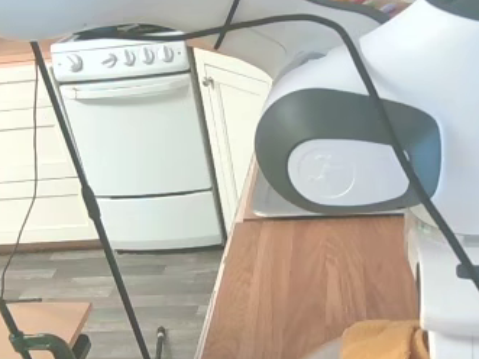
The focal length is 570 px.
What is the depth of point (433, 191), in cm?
32.8
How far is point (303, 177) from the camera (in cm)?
33.1
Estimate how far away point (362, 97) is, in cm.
30.8
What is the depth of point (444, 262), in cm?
35.0
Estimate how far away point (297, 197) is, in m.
0.340
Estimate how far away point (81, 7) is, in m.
0.340
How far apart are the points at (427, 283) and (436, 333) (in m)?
0.032
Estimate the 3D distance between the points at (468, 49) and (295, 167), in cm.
11.0
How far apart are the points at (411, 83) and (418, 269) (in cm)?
11.9
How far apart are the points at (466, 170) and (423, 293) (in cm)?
7.9
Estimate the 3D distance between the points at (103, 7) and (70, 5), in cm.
2.9
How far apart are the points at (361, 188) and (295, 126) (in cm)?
5.2
